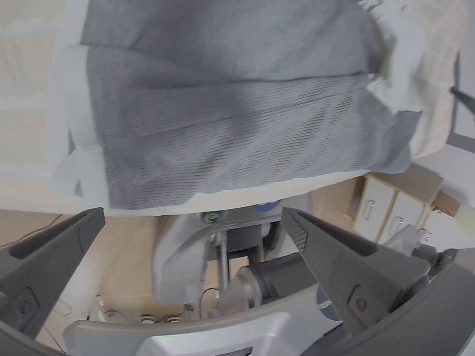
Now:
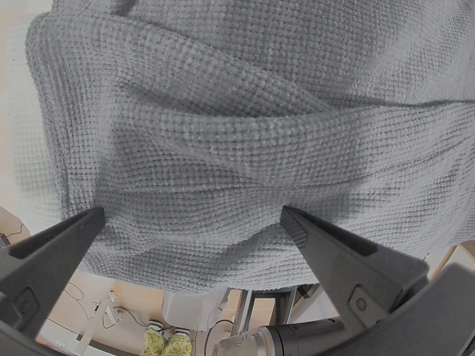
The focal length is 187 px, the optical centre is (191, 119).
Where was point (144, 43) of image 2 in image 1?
[150, 65]
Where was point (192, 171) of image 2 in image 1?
[174, 123]
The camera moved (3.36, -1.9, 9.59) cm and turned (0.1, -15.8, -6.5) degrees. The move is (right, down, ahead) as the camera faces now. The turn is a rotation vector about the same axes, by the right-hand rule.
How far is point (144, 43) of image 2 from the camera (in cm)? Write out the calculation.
Match in image 1: (150, 65)
Lens distortion: too large to triangulate
Estimated depth: about 7.1 cm
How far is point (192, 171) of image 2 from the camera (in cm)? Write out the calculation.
Match in image 1: (174, 123)
Lens distortion: small
Corrected for the turn = (174, 123) rotated by (-0.1, 15.8, 6.5) degrees = (226, 124)
Shift in y = 124 - 171 = -47 px
Pixels from centre = 124 - 119 = 5 px
Depth = (focal length * move down - pixels from centre * move ahead) / shift = (187 * (-1.9) - 5 * 9.59) / (-47) = (-355.3 - 47.95) / (-47) = -403.25 / (-47) = 8.6 cm
